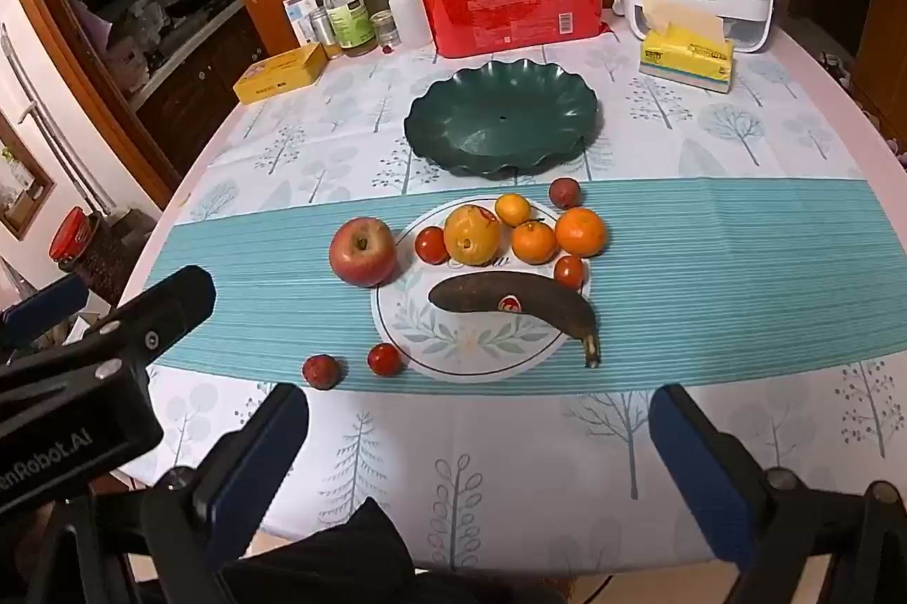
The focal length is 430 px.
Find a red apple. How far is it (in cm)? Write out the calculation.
Pixel: (362, 248)
Edge pixels: (362, 217), (362, 287)
Size in pixels = 287 - 217 = 70 px
Physical size ≈ 6.5 cm
Depth = focal length × physical size / size in pixels = 430 × 6.5 / 70 = 39.9 cm
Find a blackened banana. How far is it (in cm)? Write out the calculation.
Pixel: (502, 290)
Edge pixels: (453, 277), (597, 333)
Size in pixels = √((597 - 453)² + (333 - 277)²) = 155 px
Physical size ≈ 13.0 cm
Depth = focal length × physical size / size in pixels = 430 × 13.0 / 155 = 36.1 cm
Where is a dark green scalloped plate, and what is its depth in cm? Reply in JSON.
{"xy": [498, 116], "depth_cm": 53.4}
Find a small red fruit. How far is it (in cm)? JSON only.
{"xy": [385, 359], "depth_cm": 34.4}
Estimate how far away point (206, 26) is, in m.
1.41
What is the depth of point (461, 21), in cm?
59.7
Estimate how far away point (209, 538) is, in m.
0.06
